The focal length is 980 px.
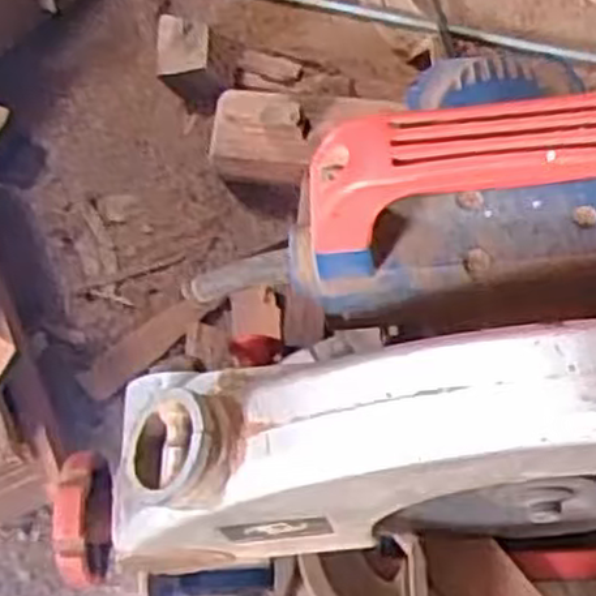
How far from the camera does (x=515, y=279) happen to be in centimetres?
33.7

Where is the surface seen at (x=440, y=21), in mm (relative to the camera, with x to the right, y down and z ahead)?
(95, -185, 642)

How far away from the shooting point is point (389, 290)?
34.4 centimetres

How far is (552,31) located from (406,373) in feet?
1.369

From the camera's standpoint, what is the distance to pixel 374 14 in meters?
0.652

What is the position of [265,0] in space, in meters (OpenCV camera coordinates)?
(-0.022, -0.203, 0.669)

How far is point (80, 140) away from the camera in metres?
0.635

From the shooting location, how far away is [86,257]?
0.596m

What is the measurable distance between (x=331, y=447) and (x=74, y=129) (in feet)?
1.314

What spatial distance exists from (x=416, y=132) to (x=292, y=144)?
0.259 meters

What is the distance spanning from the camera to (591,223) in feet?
1.105

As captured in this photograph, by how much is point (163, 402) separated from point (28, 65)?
1.318ft

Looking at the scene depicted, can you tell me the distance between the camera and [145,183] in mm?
616

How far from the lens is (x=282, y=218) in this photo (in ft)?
1.958

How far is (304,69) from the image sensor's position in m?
0.633

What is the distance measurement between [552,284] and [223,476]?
12.9 cm

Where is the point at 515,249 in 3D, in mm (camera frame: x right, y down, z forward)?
(76, -17, 337)

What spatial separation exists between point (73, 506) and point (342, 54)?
34.8 centimetres
